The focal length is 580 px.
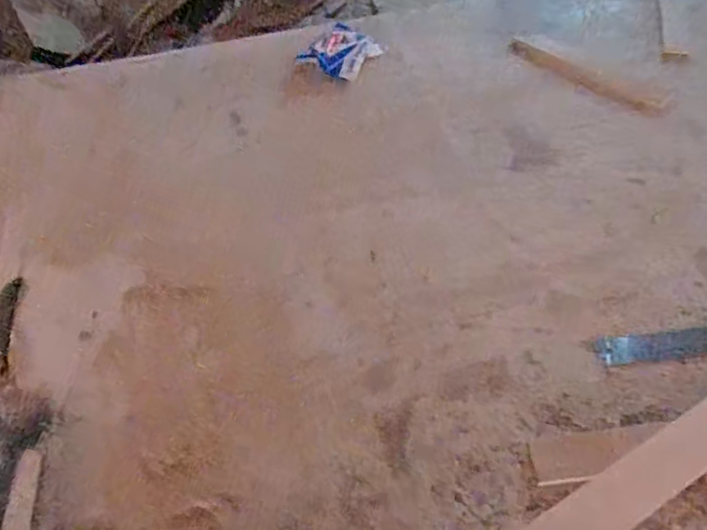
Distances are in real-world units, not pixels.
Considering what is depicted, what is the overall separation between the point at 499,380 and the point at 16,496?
1.941 ft

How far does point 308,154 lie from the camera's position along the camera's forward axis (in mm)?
1039

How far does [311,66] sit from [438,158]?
33.6 cm

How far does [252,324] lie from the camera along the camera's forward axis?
81.8 cm

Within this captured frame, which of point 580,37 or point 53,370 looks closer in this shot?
point 53,370

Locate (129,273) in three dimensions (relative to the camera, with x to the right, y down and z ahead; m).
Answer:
(-0.338, 0.013, 0.874)

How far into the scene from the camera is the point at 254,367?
77.7 centimetres

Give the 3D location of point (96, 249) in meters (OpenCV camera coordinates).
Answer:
(-0.401, -0.024, 0.903)

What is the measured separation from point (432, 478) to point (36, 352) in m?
0.55

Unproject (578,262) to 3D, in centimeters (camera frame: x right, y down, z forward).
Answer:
(33.3, -0.3, 85.3)

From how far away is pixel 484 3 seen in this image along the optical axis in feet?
4.21

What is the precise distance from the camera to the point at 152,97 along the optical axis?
1101 mm

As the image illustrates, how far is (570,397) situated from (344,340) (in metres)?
0.30

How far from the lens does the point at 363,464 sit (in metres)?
0.68

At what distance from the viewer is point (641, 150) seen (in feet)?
3.18

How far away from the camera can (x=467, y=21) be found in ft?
4.07

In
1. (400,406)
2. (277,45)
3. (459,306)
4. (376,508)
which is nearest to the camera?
(376,508)

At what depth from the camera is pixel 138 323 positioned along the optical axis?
0.83m

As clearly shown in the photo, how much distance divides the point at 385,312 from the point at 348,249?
5.29 inches

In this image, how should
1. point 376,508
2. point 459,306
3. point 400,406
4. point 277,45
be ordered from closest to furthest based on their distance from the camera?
point 376,508 → point 400,406 → point 459,306 → point 277,45

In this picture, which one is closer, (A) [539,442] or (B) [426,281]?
(A) [539,442]

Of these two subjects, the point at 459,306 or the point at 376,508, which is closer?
the point at 376,508

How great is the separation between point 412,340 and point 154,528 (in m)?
0.39
